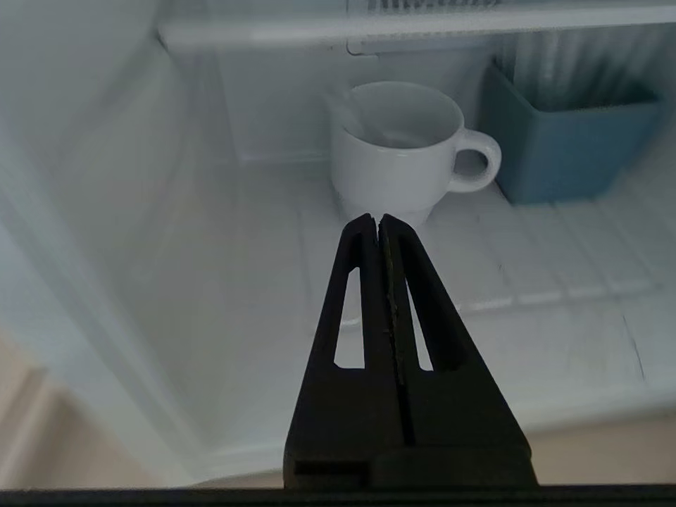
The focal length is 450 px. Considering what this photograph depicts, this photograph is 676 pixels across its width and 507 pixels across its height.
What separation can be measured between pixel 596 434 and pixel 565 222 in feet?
0.45

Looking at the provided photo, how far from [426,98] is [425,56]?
1.76 inches

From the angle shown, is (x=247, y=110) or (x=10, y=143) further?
(x=247, y=110)

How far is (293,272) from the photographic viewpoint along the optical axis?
0.30 m

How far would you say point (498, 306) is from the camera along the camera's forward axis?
27.4cm

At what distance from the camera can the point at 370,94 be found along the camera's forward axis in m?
0.31

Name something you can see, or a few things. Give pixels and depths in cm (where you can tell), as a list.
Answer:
- blue box (563, 141): 28.2 cm
- cup (394, 154)
- wire shelf (451, 24)

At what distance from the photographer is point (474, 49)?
31.7cm

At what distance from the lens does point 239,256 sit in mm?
305

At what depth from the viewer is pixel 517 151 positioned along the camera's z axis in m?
0.29

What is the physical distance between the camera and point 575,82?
0.28 m

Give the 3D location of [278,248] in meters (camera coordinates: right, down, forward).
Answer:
(-0.040, -0.003, 0.309)

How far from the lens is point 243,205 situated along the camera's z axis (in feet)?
1.10

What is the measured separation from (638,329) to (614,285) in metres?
0.03

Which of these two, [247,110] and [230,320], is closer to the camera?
[230,320]

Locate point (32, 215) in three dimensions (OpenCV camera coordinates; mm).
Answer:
(-74, -9, 112)

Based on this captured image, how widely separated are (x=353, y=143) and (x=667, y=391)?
227 mm

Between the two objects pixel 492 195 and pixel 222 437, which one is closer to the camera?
pixel 222 437
